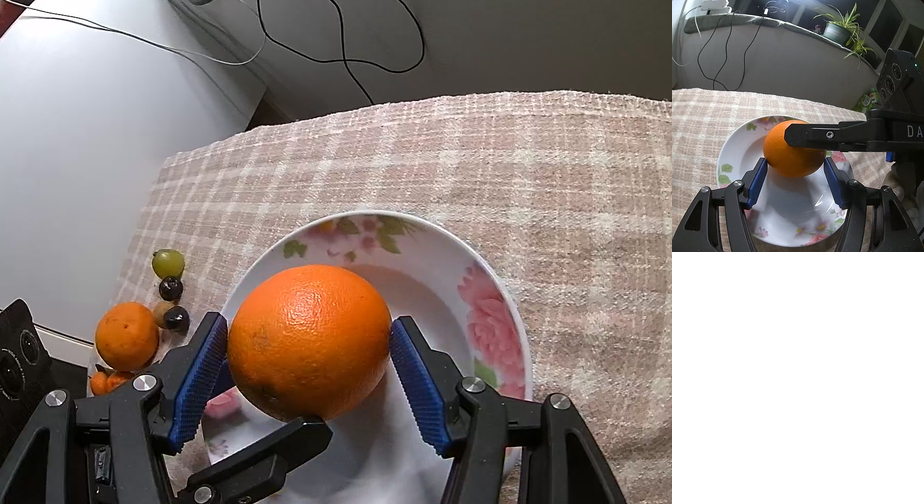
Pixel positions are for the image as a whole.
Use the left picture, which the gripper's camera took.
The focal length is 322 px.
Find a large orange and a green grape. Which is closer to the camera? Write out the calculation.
Large orange: pixel (308, 342), depth ~ 10.0 cm
Green grape: pixel (167, 262), depth ~ 30.5 cm
Compare the depths: 10.0 < 30.5
Closer: large orange
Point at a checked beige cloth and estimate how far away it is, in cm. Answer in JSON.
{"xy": [563, 181], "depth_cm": 12.7}
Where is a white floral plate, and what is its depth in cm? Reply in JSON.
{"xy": [495, 321], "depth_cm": 10.4}
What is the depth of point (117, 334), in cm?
26.0
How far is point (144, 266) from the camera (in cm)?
38.1
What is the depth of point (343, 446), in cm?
14.1
